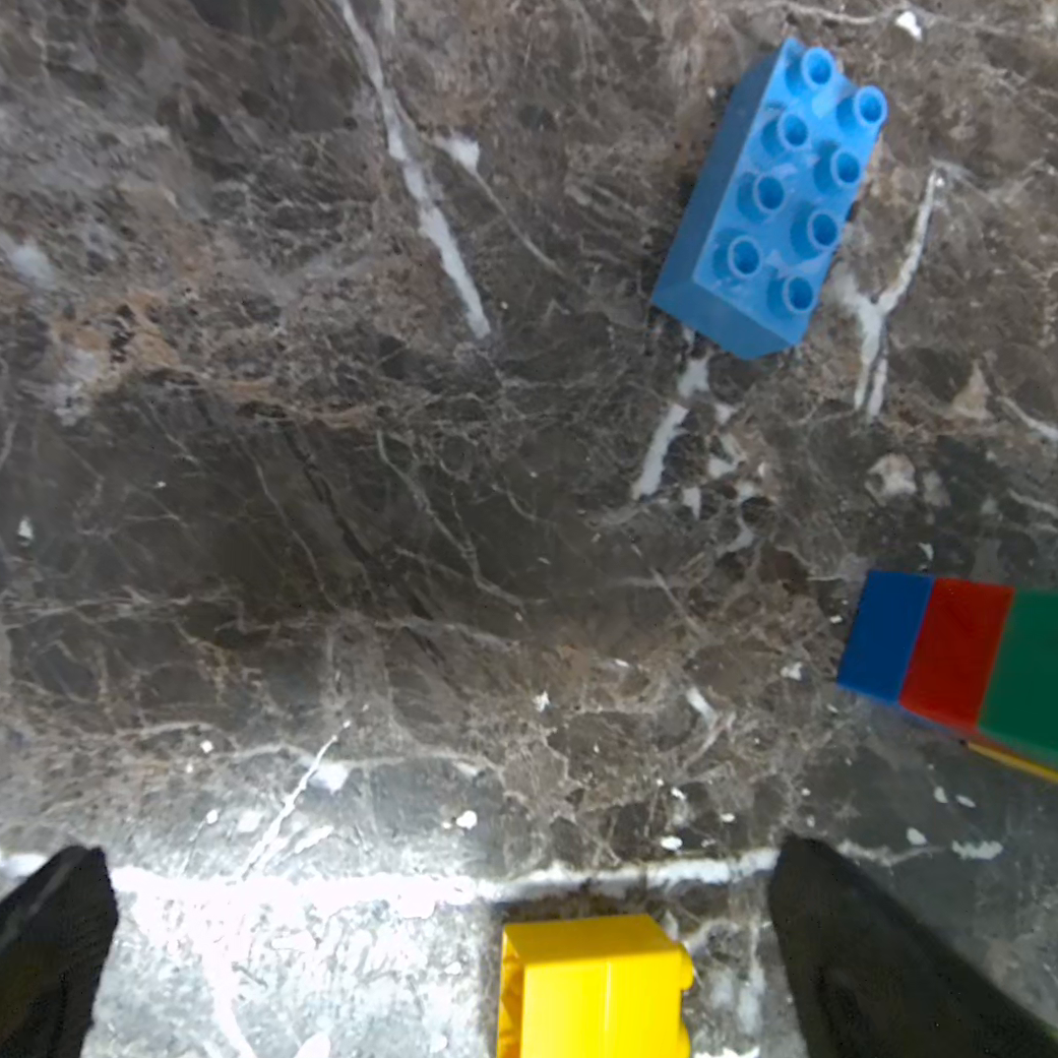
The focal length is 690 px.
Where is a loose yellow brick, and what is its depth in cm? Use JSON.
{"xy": [592, 1011], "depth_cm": 15.1}
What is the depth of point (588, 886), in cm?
16.9
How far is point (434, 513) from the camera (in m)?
0.162
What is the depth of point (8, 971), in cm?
7.3
